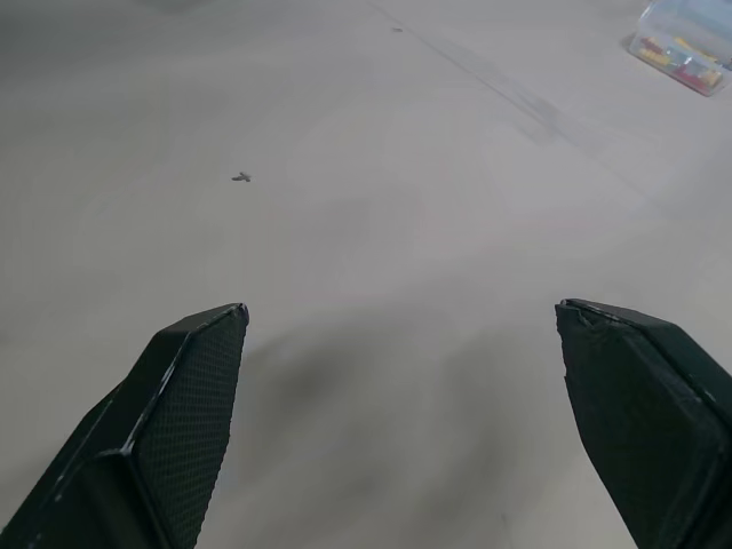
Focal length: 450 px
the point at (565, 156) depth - 0.290m
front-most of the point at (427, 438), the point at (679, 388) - the point at (679, 388)
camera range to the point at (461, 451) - 0.138m
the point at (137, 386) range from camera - 0.065m
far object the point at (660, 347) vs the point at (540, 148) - the point at (540, 148)
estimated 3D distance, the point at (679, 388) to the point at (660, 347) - 0.008m
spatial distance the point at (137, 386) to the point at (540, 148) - 0.288m
